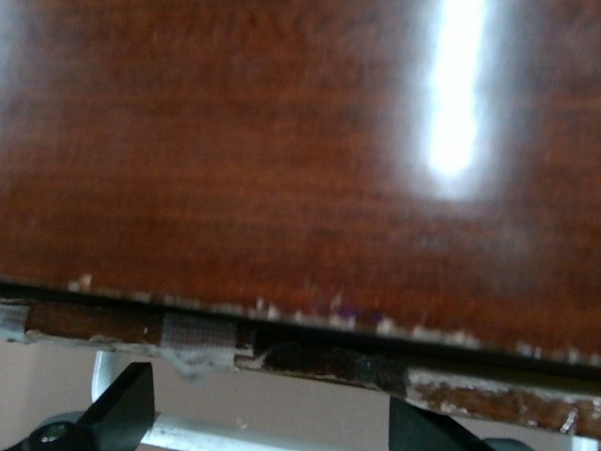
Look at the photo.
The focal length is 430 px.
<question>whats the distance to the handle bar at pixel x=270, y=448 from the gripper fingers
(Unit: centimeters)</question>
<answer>10.7 centimeters.</answer>
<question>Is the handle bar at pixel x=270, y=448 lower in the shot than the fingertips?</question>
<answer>Yes.</answer>
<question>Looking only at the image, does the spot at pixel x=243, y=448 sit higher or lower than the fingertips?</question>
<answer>Lower.</answer>
